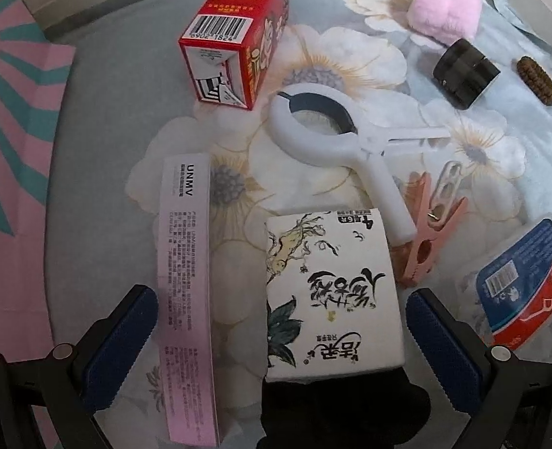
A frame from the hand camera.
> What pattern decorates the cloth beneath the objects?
A floral pattern.
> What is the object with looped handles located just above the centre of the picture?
It is a pair of scissors with white handles.
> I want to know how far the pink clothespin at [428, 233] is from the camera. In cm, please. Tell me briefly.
Roughly 13.7 centimeters from the viewpoint.
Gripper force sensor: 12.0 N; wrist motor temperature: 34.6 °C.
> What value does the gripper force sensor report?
12.0 N.
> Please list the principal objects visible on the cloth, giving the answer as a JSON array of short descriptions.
["red box with a barcode", "long pink box", "white-handled scissors", "clothespin", "white box with dark decorations", "small black cylindrical object", "red and blue package with a barcode", "fuzzy pink object", "brown textured object"]
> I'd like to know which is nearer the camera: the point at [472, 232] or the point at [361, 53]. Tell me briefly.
Going with the point at [472, 232].
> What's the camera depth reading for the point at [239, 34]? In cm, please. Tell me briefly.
Depth: 12.0 centimeters.
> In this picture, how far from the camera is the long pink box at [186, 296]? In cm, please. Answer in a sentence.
The camera is 12.2 centimeters from the long pink box at [186, 296].
